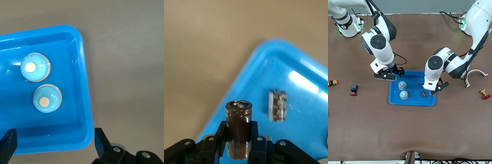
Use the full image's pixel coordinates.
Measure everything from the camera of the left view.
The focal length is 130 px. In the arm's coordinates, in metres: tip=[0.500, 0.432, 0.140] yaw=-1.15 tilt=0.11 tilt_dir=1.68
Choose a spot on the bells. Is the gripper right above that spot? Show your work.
Bells: at (34, 67)
Where the gripper would land: (65, 103)
Error right in the image ≈ -0.057 m
Error up in the image ≈ 0.080 m
Image right, in the arm's axes = (cos(yaw), sin(yaw)) = (cos(-1.15), sin(-1.15)) = (0.408, -0.913)
Image up, in the arm's axes = (-sin(yaw), cos(yaw)) = (0.913, 0.408)
Move = error right × image right + error up × image up = -0.057 × (0.408, -0.913) + 0.080 × (0.913, 0.408) = (0.050, 0.085) m
Target = tip + move = (0.500, 0.432) + (0.050, 0.085) = (0.550, 0.517) m
Distance to move = √(0.050² + 0.085²) = 0.099 m
Lined up (within 0.02 m)? 0.099 ≥ 0.02, so no
